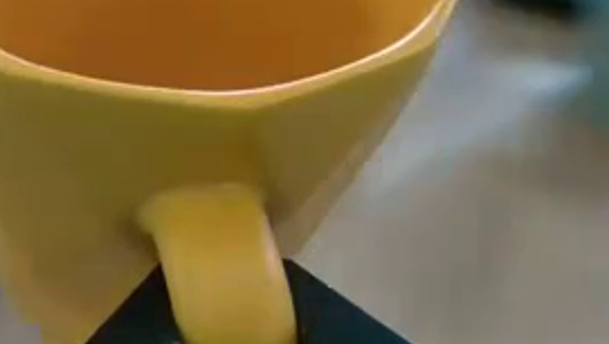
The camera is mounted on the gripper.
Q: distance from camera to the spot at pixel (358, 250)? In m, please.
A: approximately 0.439 m
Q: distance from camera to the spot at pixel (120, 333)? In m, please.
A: approximately 0.076 m
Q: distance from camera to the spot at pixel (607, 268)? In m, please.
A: approximately 0.451 m
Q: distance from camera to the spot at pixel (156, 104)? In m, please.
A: approximately 0.079 m
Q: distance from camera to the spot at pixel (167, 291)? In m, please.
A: approximately 0.090 m
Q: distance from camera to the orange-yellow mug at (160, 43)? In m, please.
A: approximately 0.158 m
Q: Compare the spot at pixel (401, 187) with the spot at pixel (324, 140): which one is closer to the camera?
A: the spot at pixel (324, 140)
